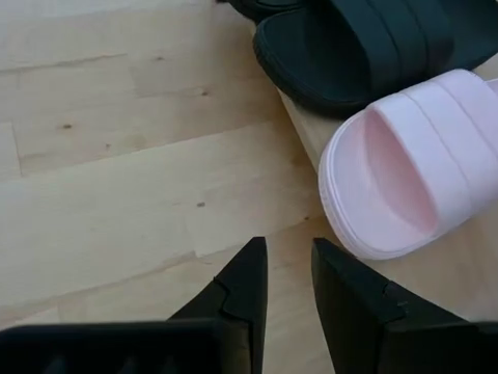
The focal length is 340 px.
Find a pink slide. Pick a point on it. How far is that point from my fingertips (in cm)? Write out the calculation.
Where the fingertips would meet: pixel (290, 249), depth ≈ 11.0 cm
Pink slide: pixel (448, 144), depth ≈ 20.5 cm
Ahead = object depth - fingertip depth = 20.5 - 11.0 = 9.5 cm
Right of the fingertips ≈ 10.6 cm
Down from the fingertips ≈ -4.7 cm
Distance = √(ahead² + right² + down²) = √(9.5² + 10.6² + (-4.7)²) = 15.0 cm
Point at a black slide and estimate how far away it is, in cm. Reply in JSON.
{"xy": [344, 51], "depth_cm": 23.3}
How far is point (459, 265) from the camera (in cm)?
24.8
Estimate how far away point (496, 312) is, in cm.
24.0
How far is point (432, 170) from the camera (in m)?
0.199
